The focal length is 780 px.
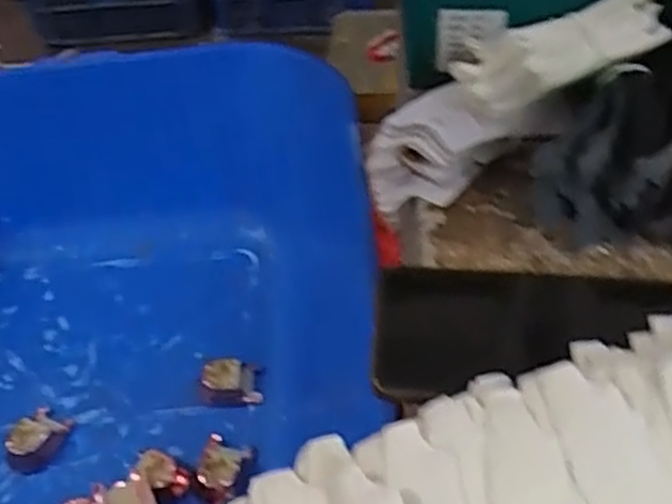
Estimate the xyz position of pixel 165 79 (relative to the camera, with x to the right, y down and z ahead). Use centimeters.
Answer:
(-16.3, -16.5, 74.8)

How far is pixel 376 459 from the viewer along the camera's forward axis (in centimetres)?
31.0

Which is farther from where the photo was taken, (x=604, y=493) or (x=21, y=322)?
(x=21, y=322)

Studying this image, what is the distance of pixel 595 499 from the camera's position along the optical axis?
11.17 inches

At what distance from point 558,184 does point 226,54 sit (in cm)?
40.5

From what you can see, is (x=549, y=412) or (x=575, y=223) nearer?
(x=549, y=412)

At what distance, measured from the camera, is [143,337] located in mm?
709

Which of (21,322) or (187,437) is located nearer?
(187,437)

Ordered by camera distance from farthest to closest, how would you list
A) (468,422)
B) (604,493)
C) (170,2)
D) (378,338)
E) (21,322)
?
(170,2), (21,322), (378,338), (468,422), (604,493)

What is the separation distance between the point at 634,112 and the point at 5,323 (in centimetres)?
57.9

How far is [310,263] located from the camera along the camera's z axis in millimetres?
777

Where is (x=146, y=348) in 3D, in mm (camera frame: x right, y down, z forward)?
(-170, 86, 700)

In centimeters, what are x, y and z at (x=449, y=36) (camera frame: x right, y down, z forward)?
(7.5, -14.1, 51.4)

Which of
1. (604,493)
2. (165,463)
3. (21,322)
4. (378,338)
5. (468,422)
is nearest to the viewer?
(604,493)

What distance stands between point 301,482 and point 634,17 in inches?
12.33

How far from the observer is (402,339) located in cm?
41.0

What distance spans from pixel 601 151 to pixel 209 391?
0.393m

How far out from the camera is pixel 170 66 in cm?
72.4

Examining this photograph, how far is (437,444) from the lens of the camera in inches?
12.13

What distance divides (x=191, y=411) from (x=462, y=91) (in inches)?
14.18

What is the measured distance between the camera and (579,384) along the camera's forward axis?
0.314m

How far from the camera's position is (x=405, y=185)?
1.530 feet

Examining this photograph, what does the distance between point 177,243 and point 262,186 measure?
0.103m
